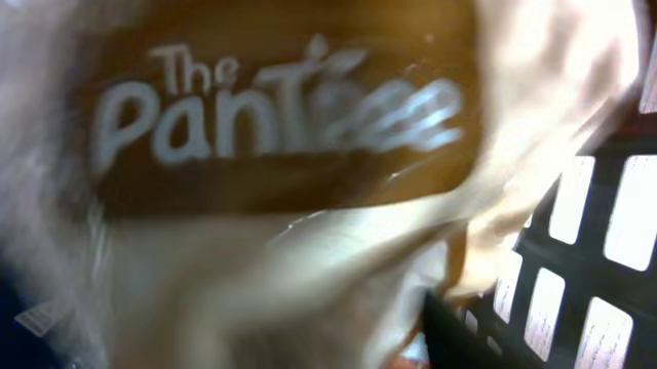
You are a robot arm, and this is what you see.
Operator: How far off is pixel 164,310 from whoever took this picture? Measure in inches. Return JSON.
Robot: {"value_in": 4.0}
